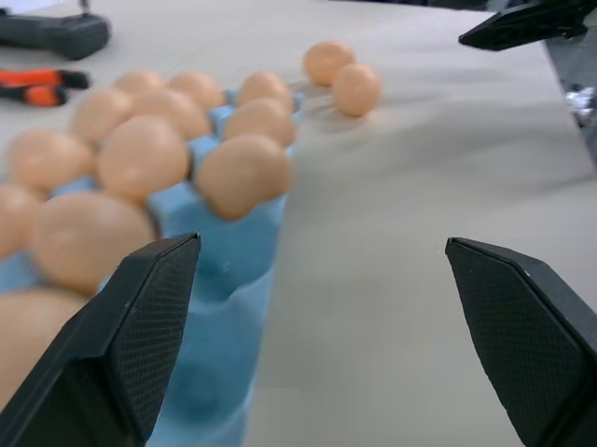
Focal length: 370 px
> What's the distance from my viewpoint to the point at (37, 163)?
approx. 16.5 centimetres
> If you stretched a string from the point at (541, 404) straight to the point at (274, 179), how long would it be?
approx. 13.2 centimetres
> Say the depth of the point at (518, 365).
approx. 7.1 centimetres
